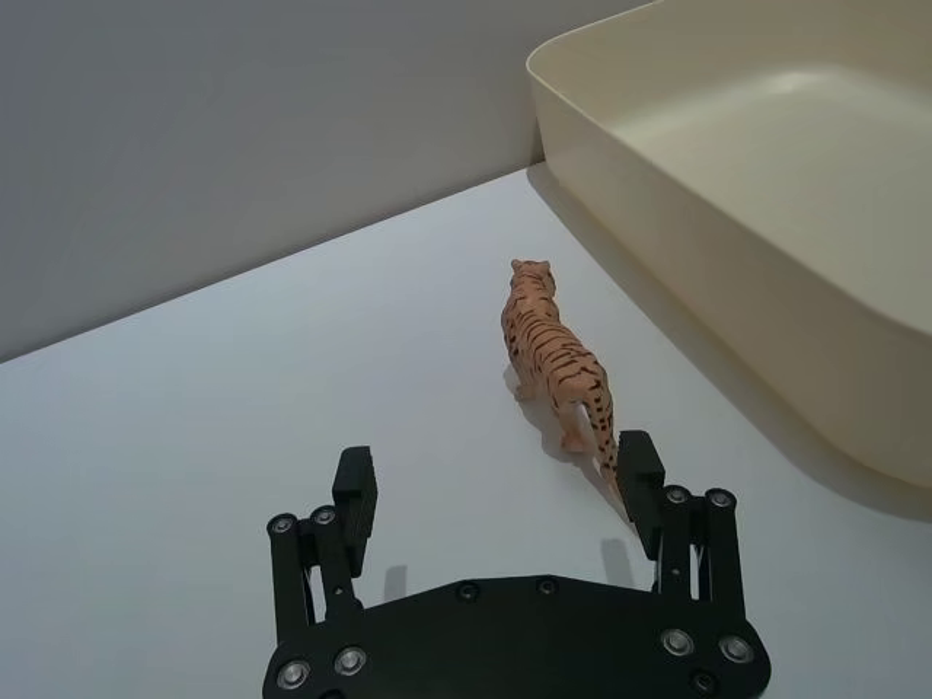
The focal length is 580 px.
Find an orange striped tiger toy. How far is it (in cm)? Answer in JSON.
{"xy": [554, 366], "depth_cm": 21.8}
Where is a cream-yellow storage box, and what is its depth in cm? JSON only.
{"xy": [699, 262], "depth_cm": 24.3}
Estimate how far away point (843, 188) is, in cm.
33.8
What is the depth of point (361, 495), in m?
0.161
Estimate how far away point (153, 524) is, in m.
0.261
